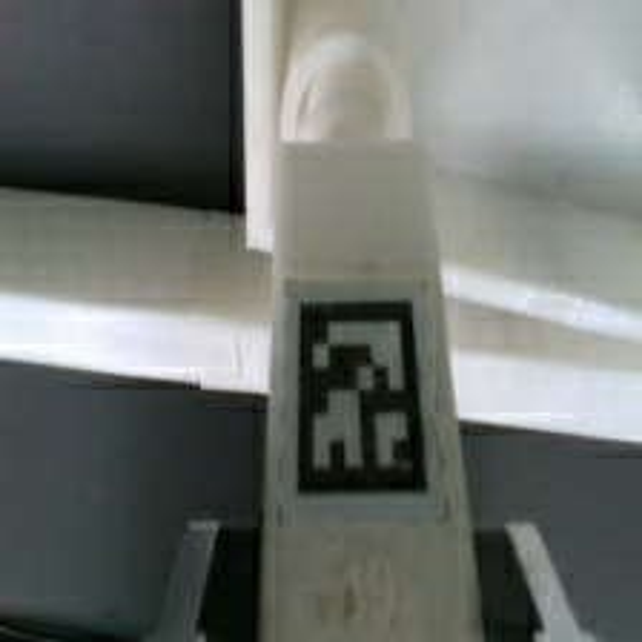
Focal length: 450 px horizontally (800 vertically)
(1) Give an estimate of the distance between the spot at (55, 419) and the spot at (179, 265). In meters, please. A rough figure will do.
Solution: about 0.13 m
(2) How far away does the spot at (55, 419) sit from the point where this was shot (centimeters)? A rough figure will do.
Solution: about 24 cm
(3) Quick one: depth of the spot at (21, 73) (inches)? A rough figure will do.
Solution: about 6 in
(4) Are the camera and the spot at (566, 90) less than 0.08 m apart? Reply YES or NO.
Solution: NO
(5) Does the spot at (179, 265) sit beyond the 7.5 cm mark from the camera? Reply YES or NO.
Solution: YES
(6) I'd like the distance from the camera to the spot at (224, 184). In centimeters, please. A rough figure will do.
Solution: about 16 cm
